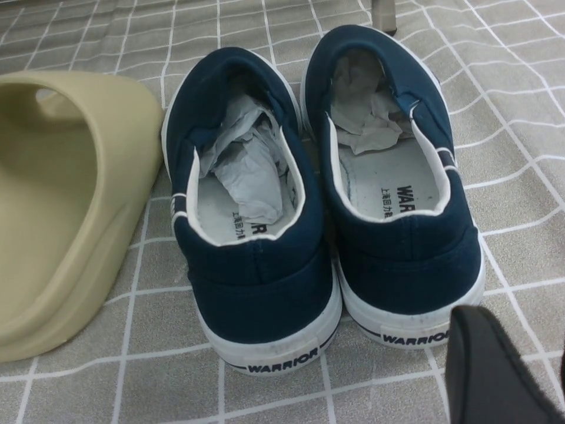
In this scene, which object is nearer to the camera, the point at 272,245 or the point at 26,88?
the point at 272,245

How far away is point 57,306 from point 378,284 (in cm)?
15.7

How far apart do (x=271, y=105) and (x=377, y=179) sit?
70mm

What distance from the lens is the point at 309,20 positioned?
0.509 meters

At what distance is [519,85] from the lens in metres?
0.378

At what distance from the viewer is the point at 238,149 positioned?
0.945 ft

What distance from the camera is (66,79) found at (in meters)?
0.324

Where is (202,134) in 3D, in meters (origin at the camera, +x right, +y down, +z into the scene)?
(-0.041, -0.039, 0.274)

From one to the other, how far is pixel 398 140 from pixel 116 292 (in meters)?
0.178

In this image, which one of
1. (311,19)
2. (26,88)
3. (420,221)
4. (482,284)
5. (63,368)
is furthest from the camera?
(311,19)

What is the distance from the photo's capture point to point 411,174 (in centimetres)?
28.2

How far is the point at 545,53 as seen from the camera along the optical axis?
16.02 inches

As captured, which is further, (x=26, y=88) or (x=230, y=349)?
(x=26, y=88)

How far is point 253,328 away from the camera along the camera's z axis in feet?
0.703

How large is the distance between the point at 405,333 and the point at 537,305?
70 mm

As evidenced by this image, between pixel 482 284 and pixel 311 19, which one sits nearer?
pixel 482 284

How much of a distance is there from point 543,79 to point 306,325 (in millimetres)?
279

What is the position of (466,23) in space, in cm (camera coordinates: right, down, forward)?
(15.9, -16.3, 46.0)

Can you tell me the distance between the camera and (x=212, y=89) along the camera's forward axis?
0.275 metres

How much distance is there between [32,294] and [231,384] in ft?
0.405

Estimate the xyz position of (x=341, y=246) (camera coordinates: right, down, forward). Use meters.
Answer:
(0.026, 0.015, 0.233)

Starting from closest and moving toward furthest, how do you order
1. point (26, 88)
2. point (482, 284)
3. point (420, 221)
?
point (420, 221) → point (482, 284) → point (26, 88)

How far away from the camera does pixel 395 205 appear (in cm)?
27.2
